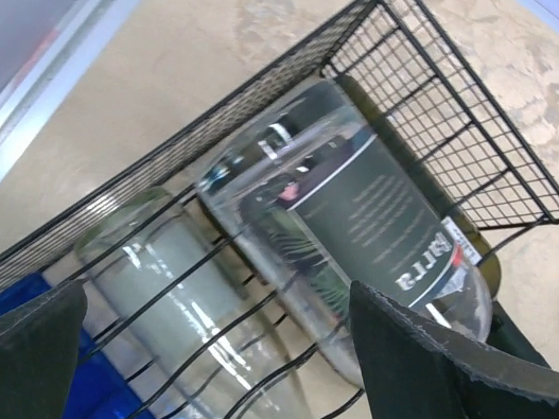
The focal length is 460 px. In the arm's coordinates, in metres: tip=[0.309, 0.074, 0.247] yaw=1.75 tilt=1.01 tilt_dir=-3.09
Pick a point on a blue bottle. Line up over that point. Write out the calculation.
Blue bottle: at (101, 401)
Going straight down, the gripper lands at: (178, 286)
Gap right in the picture ≈ -0.047 m
Gap up in the picture ≈ -0.074 m
Picture right, in the arm's axes = (cos(yaw), sin(yaw)) = (cos(1.75), sin(1.75)) = (-0.178, 0.984)
Picture up, in the arm's axes = (-sin(yaw), cos(yaw)) = (-0.984, -0.178)
Move = gap right * picture right + gap up * picture up = -0.047 * (-0.178, 0.984) + (-0.074) * (-0.984, -0.178) = (0.081, -0.033) m
New position = tip + move = (0.309, 0.074) + (0.081, -0.033) = (0.390, 0.041) m
Length of the move = sqrt(0.081^2 + (-0.033)^2) = 0.087 m
Lined up before moving (within 0.02 m)? 0.087 >= 0.02, so no
